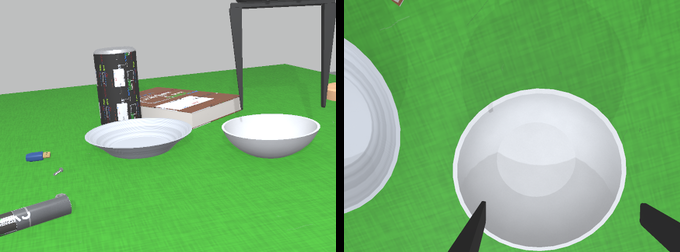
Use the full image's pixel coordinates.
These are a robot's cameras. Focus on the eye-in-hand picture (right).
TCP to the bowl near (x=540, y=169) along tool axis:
5 centimetres
